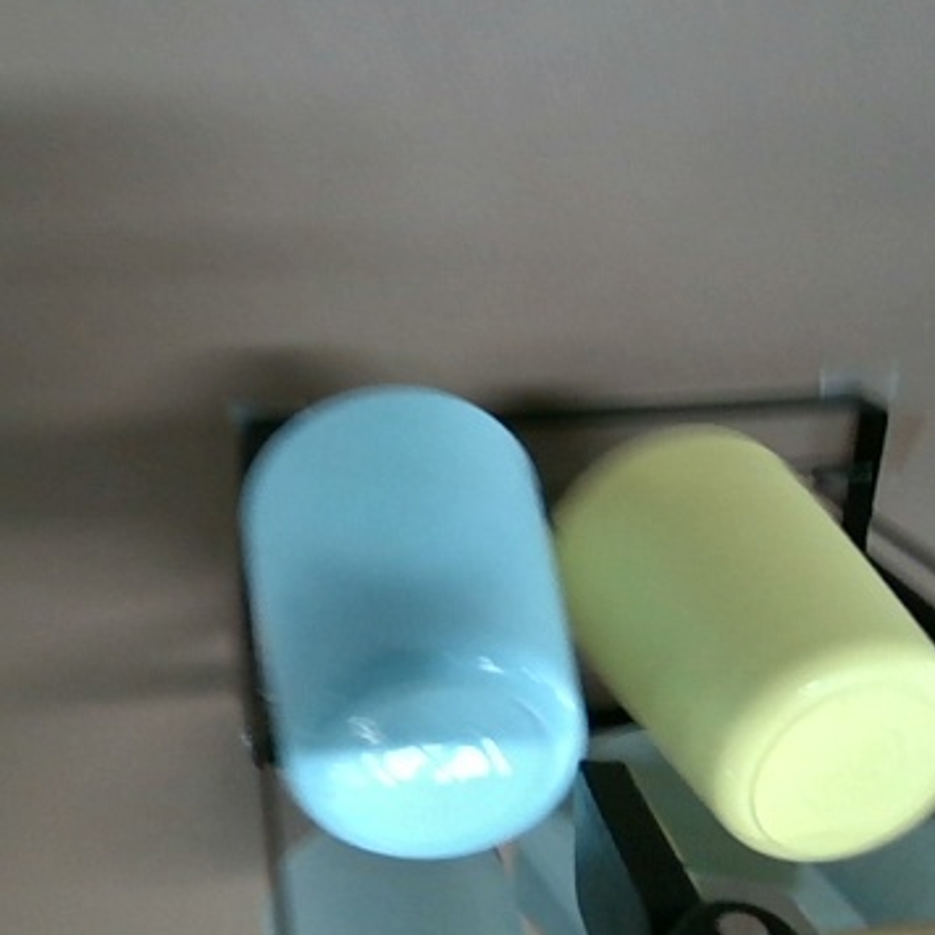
[request] To slide the yellow cup at pixel 755,642 away from the centre of the photo, which side of it should you push on, left or right? Return JSON.
[reply] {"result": "left"}
[request] Would a coin placed midway between the yellow cup at pixel 755,642 and the light blue cup at pixel 400,613 be on the left of the light blue cup at pixel 400,613 in the photo? Return JSON.
[reply] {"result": "no"}
